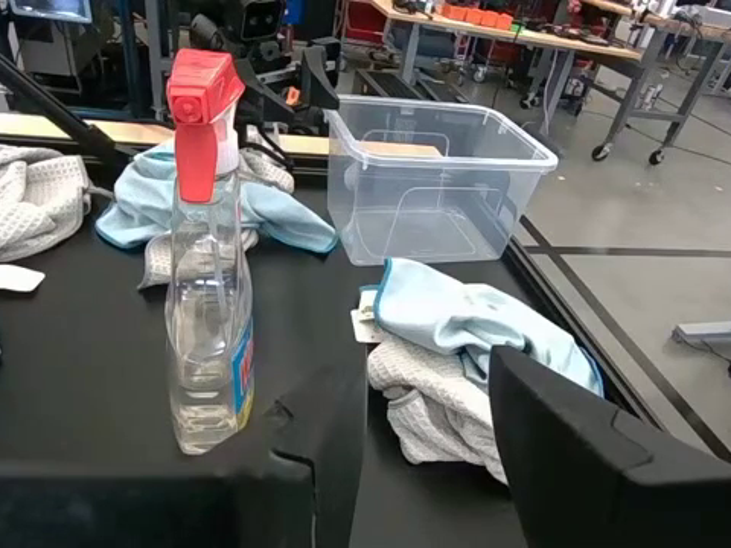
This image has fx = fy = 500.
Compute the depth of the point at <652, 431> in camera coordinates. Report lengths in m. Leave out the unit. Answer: 0.065
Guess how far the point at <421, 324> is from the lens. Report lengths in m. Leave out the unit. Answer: 0.402
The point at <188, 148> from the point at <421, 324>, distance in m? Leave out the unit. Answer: 0.236
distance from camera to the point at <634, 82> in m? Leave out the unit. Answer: 3.255
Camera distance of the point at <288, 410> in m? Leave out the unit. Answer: 0.073
